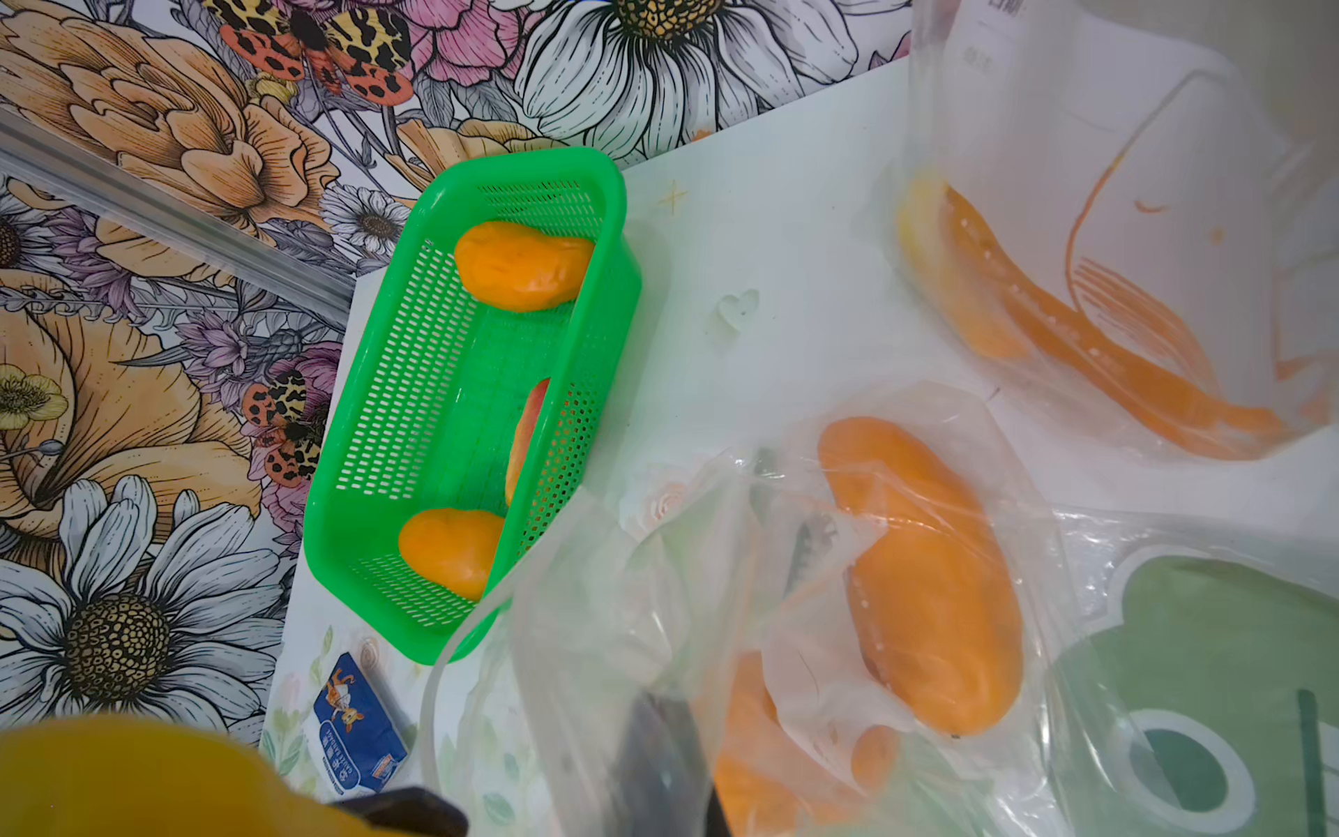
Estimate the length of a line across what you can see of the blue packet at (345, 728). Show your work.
Physical size ≈ 6.4 cm
Edge pixels: (319, 741), (385, 711)
Size in the image = √((385 - 319)² + (741 - 711)²) = 72 px
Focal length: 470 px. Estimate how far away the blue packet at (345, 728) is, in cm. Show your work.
Distance = focal length × physical size / size in the image = 470 × 6.4 / 72 = 41.8 cm
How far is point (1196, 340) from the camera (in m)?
0.15
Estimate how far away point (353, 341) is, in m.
0.63
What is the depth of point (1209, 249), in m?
0.13
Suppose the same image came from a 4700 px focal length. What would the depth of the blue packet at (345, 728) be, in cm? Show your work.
Distance = focal length × physical size / size in the image = 4700 × 6.4 / 72 = 417.8 cm
